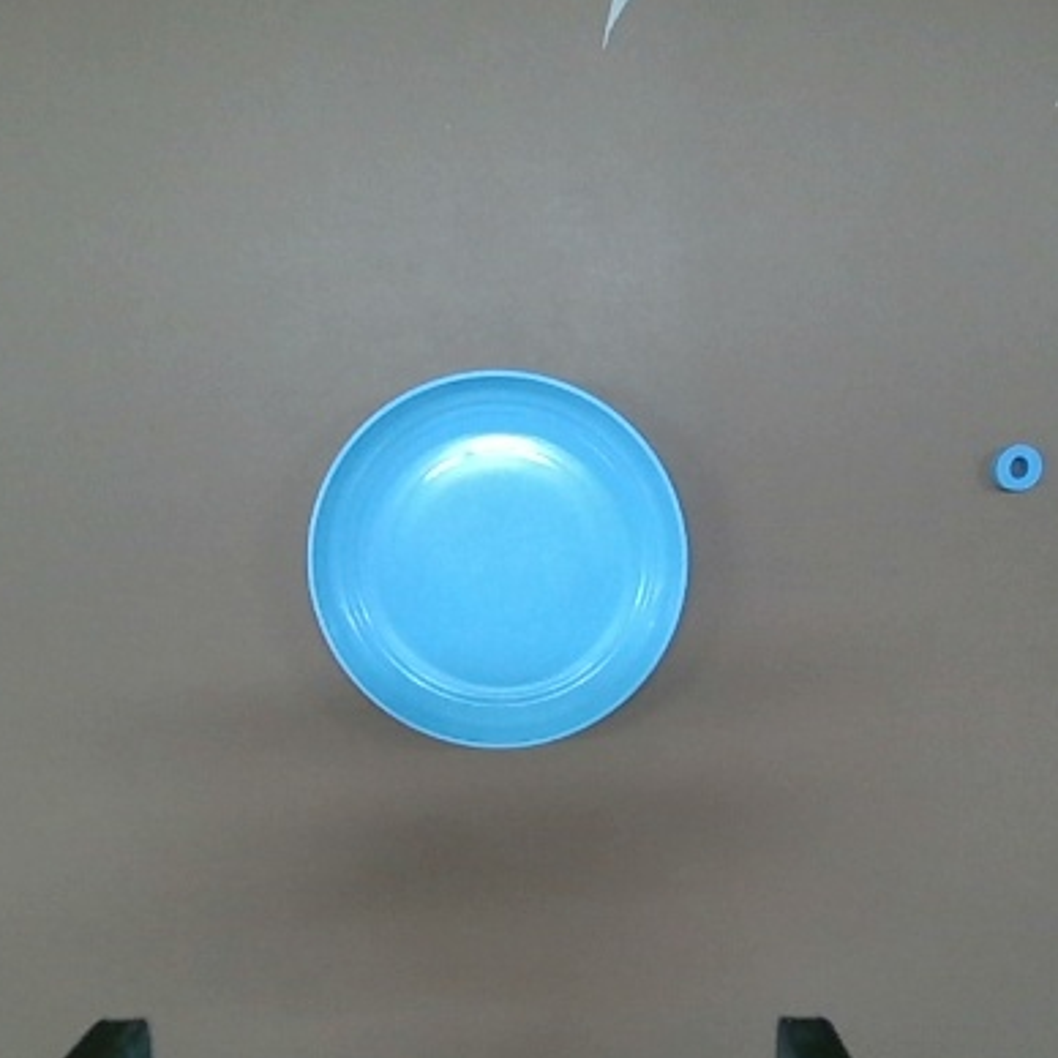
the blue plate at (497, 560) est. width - 19.8cm
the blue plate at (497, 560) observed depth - 56.6cm
